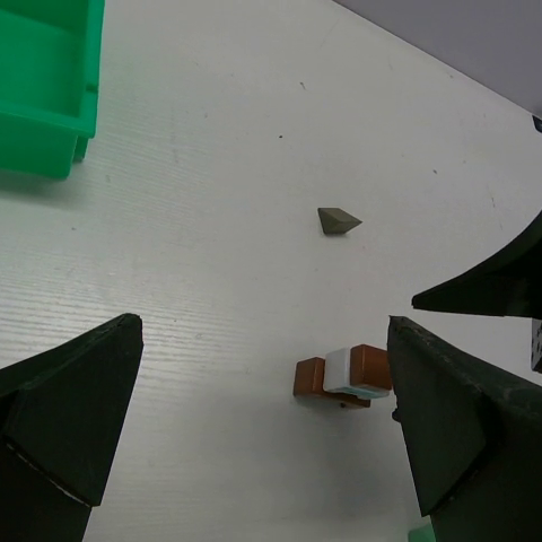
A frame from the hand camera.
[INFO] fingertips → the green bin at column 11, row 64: 0.338 m
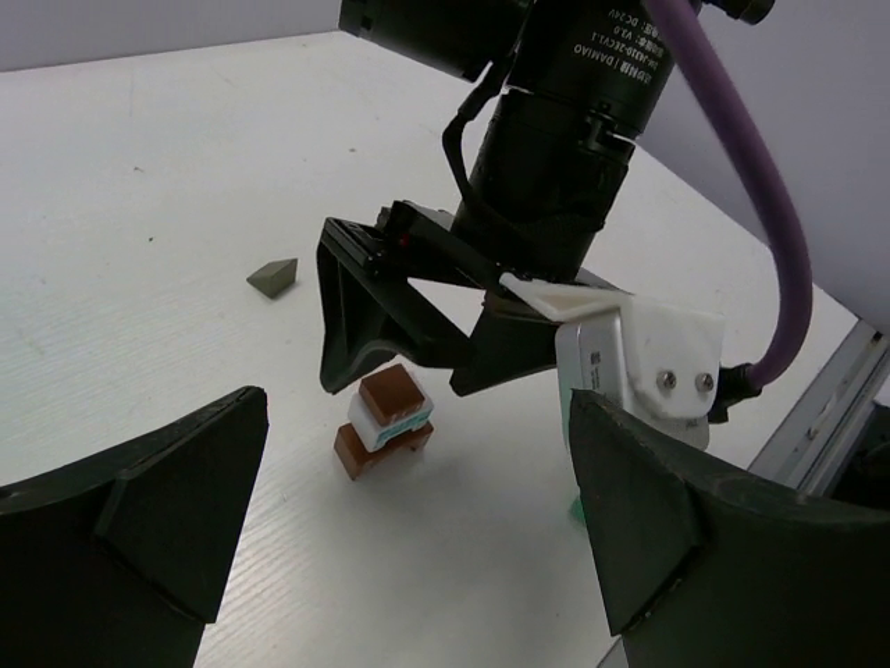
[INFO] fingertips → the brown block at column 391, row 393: 0.182 m
